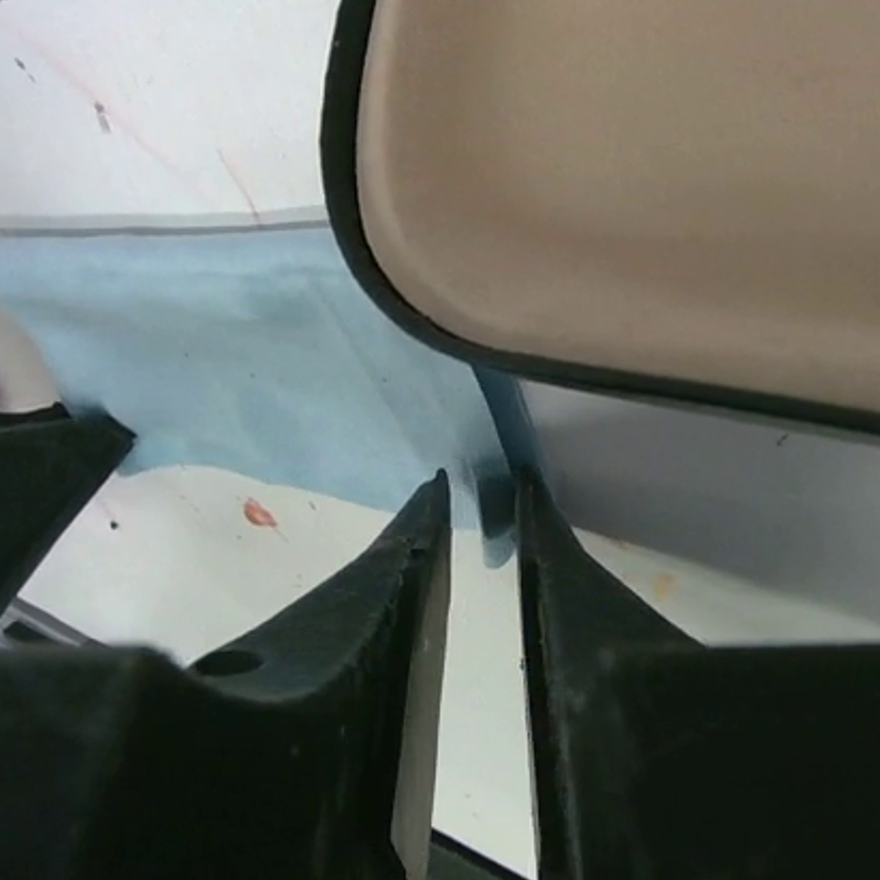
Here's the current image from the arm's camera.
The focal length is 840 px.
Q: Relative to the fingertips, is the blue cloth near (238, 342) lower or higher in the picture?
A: higher
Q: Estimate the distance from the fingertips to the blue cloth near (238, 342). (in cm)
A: 5.7 cm
